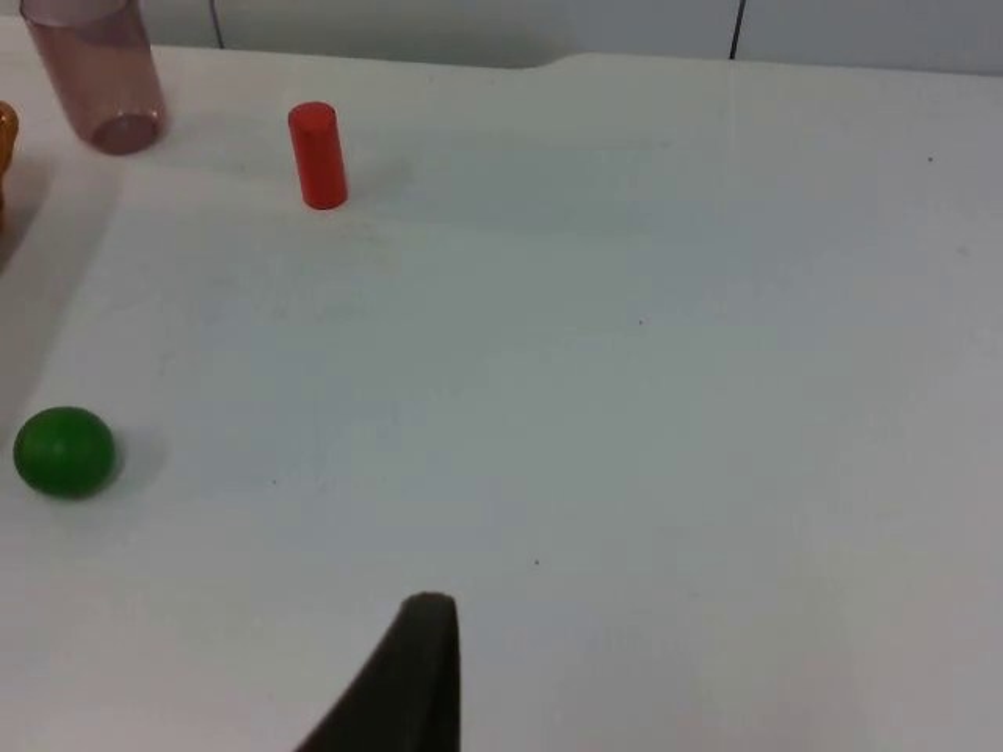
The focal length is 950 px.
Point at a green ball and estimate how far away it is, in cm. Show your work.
Pixel: (65, 451)
Edges: (65, 406), (65, 498)
Size in pixels = 498 - 406 = 92 px
Actual size ~ 4.4 cm
Distance = focal length * actual size / size in pixels = 950 * 4.4 / 92 = 45.4 cm
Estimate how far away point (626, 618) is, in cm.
43.0
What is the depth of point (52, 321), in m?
0.552
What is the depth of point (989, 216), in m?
0.611
